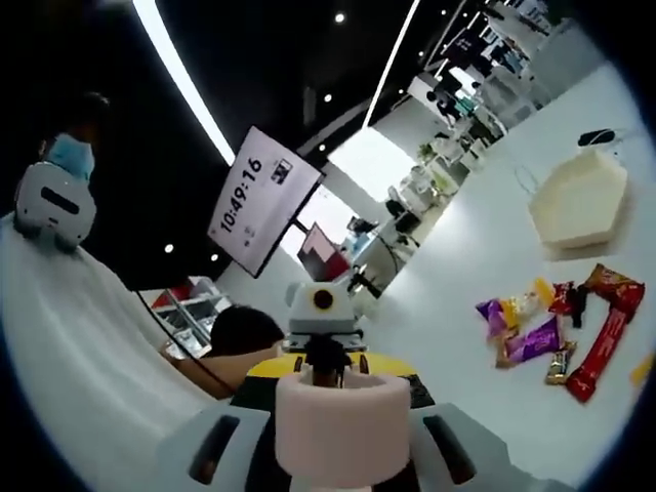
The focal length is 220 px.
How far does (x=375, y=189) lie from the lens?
15.439 feet

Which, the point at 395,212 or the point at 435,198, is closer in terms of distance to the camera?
the point at 395,212

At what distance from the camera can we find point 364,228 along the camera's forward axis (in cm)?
444.9

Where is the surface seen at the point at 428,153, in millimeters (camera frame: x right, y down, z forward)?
(1810, -1888, 3458)

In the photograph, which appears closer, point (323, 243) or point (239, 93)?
point (323, 243)

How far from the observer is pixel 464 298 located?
32.4cm

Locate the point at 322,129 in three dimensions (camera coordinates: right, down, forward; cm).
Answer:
(-21.0, -261.2, 401.7)

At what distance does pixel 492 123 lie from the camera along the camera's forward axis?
2398mm

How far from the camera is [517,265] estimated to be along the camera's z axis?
0.815ft

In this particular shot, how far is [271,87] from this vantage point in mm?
2241

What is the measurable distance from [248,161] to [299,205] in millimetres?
275

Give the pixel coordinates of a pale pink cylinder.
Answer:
(343, 431)

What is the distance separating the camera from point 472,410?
0.152m

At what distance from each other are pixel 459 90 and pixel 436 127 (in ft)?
7.581

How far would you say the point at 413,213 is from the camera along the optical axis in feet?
7.522

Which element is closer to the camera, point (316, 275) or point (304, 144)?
point (316, 275)

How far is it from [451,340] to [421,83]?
657.9cm

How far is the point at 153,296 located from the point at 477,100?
173.71 inches
